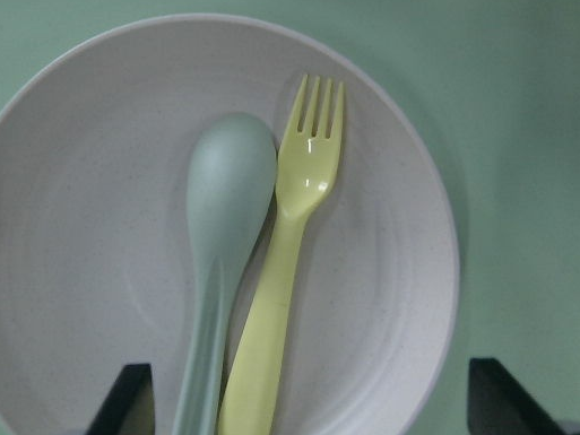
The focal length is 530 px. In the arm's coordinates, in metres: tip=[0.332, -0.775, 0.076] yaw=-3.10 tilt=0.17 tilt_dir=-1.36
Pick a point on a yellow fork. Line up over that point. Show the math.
Yellow fork: at (283, 284)
Going straight down, the gripper lands at: (301, 326)
Gap right in the picture ≈ -0.008 m
Gap up in the picture ≈ 0.020 m
Picture right, in the arm's axes = (cos(yaw), sin(yaw)) = (cos(-3.10), sin(-3.10)) = (-0.999, -0.042)
Picture up, in the arm's axes = (-sin(yaw), cos(yaw)) = (0.042, -0.999)
Move = gap right · picture right + gap up · picture up = -0.008 · (-0.999, -0.042) + 0.020 · (0.042, -0.999) = (0.009, -0.020) m
Target = tip + move = (0.332, -0.775) + (0.009, -0.020) = (0.341, -0.795) m
Distance to move = √(0.009² + (-0.020)²) = 0.022 m
Lined up already (within 0.02 m)? 0.022 ≥ 0.02, so no
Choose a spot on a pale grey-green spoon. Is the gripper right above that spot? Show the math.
Pale grey-green spoon: at (227, 207)
Going straight down, the gripper lands at: (301, 326)
Gap right in the picture ≈ -0.030 m
Gap up in the picture ≈ 0.052 m
Picture right, in the arm's axes = (cos(yaw), sin(yaw)) = (cos(-3.10), sin(-3.10)) = (-0.999, -0.042)
Picture up, in the arm's axes = (-sin(yaw), cos(yaw)) = (0.042, -0.999)
Move = gap right · picture right + gap up · picture up = -0.030 · (-0.999, -0.042) + 0.052 · (0.042, -0.999) = (0.032, -0.051) m
Target = tip + move = (0.332, -0.775) + (0.032, -0.051) = (0.364, -0.826) m
Distance to move = √(0.032² + (-0.051)²) = 0.060 m
Lined up (within 0.02 m)? 0.060 ≥ 0.02, so no
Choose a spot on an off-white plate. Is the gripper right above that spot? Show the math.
Off-white plate: at (51, 250)
Going straight down, the gripper lands at: (301, 326)
Gap right in the picture ≈ -0.110 m
Gap up in the picture ≈ 0.036 m
Picture right, in the arm's axes = (cos(yaw), sin(yaw)) = (cos(-3.10), sin(-3.10)) = (-0.999, -0.042)
Picture up, in the arm's axes = (-sin(yaw), cos(yaw)) = (0.042, -0.999)
Move = gap right · picture right + gap up · picture up = -0.110 · (-0.999, -0.042) + 0.036 · (0.042, -0.999) = (0.111, -0.031) m
Target = tip + move = (0.332, -0.775) + (0.111, -0.031) = (0.443, -0.806) m
Distance to move = √(0.111² + (-0.031)²) = 0.115 m
Lined up (within 0.02 m)? 0.115 ≥ 0.02, so no
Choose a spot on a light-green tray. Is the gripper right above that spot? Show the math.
Light-green tray: at (536, 60)
Going straight down, the gripper lands at: (301, 326)
Gap right in the picture ≈ 0.103 m
Gap up in the picture ≈ 0.114 m
Picture right, in the arm's axes = (cos(yaw), sin(yaw)) = (cos(-3.10), sin(-3.10)) = (-0.999, -0.042)
Picture up, in the arm's axes = (-sin(yaw), cos(yaw)) = (0.042, -0.999)
Move = gap right · picture right + gap up · picture up = 0.103 · (-0.999, -0.042) + 0.114 · (0.042, -0.999) = (-0.098, -0.118) m
Target = tip + move = (0.332, -0.775) + (-0.098, -0.118) = (0.234, -0.893) m
Distance to move = √((-0.098)² + (-0.118)²) = 0.153 m
Lined up (within 0.02 m)? 0.153 ≥ 0.02, so no
